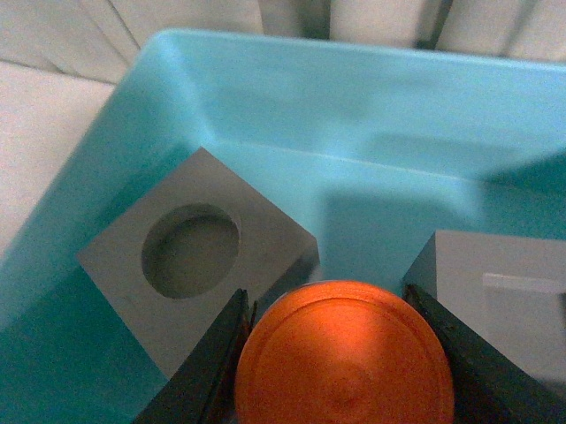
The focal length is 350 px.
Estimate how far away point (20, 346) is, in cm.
17.3
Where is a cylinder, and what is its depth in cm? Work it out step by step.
Position in the image: (346, 353)
Opposite edges: (241, 352), (444, 352)
Size in the image = 444 - 241 = 203 px
True size ≈ 4.4 cm
Distance = focal length · true size / size in the image = 350 · 4.4 / 203 = 7.6 cm
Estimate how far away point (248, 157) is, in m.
0.30
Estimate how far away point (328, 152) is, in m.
0.28
